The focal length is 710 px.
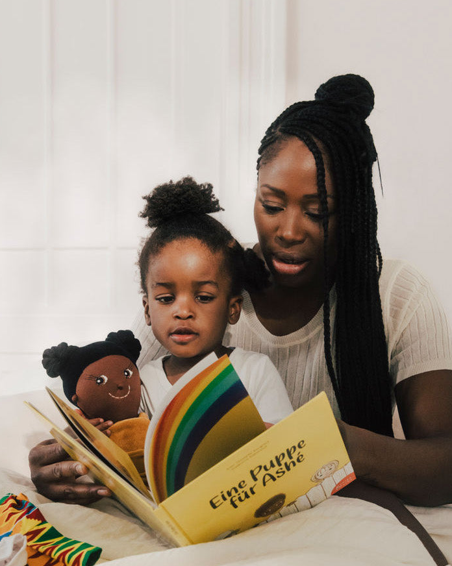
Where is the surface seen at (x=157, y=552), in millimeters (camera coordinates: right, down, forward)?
(-64, 253, 651)

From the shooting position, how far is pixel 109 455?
764 mm

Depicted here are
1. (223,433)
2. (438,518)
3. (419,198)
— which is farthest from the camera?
(419,198)

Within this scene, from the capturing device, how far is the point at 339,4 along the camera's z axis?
1823 mm

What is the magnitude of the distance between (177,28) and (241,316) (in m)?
1.13

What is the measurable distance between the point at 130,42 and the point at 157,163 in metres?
0.35

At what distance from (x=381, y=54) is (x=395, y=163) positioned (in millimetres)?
272

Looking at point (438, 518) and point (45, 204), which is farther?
point (45, 204)

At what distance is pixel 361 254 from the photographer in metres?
1.02

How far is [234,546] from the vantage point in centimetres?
67

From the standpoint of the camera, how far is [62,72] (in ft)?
6.73

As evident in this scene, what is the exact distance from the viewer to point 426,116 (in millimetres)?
1750

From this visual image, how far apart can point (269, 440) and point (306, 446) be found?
5 centimetres

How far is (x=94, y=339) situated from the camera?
2008mm

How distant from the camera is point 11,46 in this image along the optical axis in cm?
208

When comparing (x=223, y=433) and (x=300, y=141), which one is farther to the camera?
(x=300, y=141)

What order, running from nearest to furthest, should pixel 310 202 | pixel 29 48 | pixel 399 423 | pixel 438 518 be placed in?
pixel 438 518, pixel 310 202, pixel 399 423, pixel 29 48

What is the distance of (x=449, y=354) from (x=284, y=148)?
0.37m

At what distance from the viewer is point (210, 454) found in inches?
27.8

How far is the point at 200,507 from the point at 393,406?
51cm

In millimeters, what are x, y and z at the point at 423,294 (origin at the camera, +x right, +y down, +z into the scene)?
(288, 17, 1053)

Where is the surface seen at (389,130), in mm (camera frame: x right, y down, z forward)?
(398, -371, 1777)

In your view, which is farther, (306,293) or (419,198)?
(419,198)
